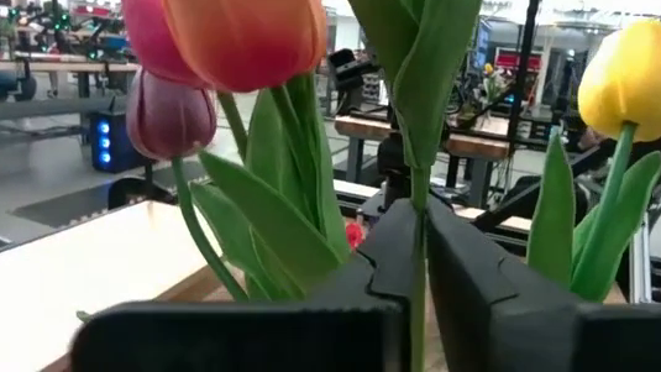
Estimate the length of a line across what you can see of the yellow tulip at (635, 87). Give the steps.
Real size ≈ 4.1 cm
Opposite edges: (635, 22), (635, 140)
Size in pixels = 140 - 22 = 118 px
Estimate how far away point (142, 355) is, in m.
0.036
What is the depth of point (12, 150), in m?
3.334
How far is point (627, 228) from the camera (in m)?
0.129
